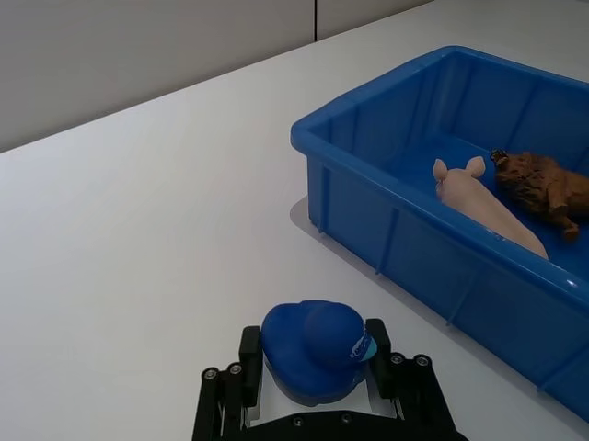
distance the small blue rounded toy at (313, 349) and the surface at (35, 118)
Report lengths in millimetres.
Roughly 334 mm.

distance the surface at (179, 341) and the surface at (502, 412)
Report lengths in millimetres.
Roughly 157 mm.

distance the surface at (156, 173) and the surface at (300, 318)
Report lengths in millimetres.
Roughly 182 mm.

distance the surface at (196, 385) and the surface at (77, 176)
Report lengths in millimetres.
Roughly 202 mm.

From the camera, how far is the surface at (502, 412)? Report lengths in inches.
Roughly 6.3 in.

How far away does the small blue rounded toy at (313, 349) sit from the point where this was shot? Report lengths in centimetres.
Roughly 14.5 cm.

